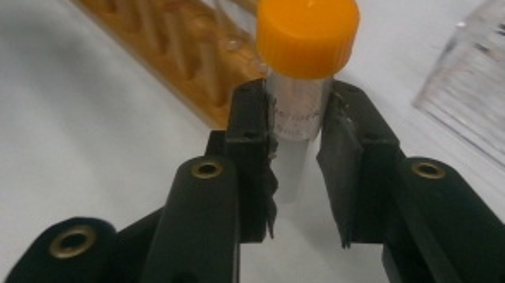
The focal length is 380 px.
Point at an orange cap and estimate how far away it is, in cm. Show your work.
Position in the image: (308, 16)
Edge pixels: (258, 24), (356, 30)
Apparent size = √((356 − 258)² + (30 − 24)²) = 98 px
Physical size ≈ 1.6 cm
Distance = focal length × physical size ÷ apparent size = 380 × 1.6 ÷ 98 = 6.2 cm
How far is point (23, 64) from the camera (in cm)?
26.8
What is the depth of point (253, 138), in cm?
7.5
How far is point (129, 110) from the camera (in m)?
0.244
